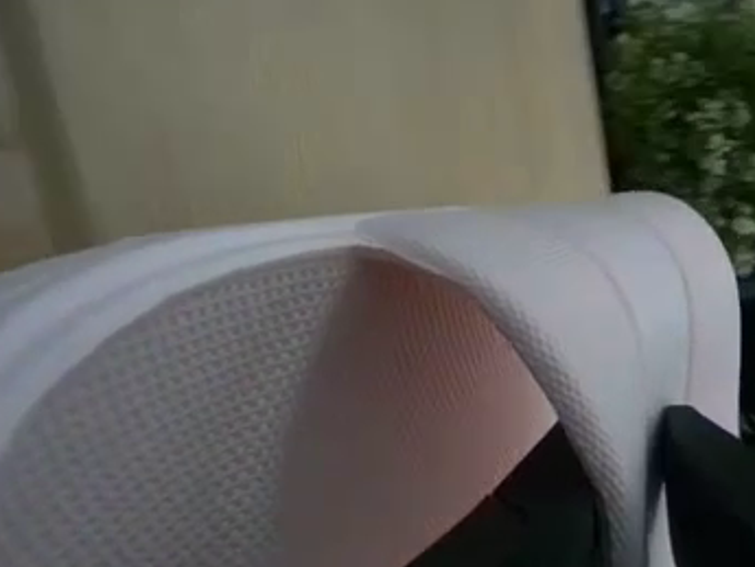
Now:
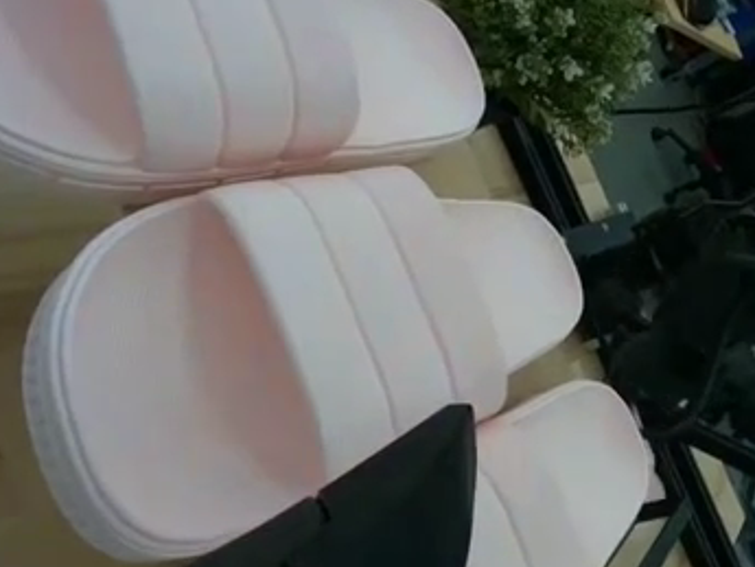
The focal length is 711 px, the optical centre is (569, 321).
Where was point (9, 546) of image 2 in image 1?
out of view
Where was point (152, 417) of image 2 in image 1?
out of view
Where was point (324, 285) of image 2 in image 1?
out of view
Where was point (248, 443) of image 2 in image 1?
out of view
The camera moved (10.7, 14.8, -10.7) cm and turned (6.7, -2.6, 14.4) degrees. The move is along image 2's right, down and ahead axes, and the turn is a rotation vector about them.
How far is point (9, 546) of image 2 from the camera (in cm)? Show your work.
Same point in image 1: out of view, so can't triangulate
Depth ≈ 28.2 cm
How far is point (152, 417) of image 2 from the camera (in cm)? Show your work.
Same point in image 1: out of view, so can't triangulate
Depth ≈ 18.0 cm
